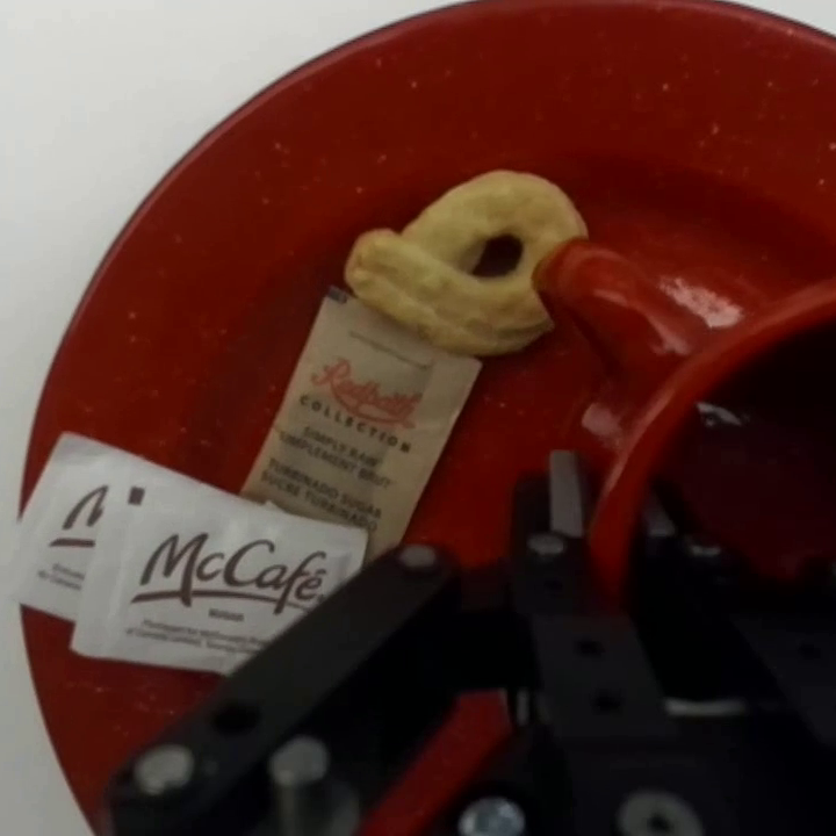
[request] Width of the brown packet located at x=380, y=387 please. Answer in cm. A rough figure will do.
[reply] Probably around 4 cm.
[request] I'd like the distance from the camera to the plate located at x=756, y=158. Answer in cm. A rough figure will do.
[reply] 19 cm.
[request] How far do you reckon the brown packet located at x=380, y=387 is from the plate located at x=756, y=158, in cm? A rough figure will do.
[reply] Roughly 10 cm in a straight line.
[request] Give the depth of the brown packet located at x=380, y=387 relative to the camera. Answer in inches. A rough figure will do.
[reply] Depth: 8 in.
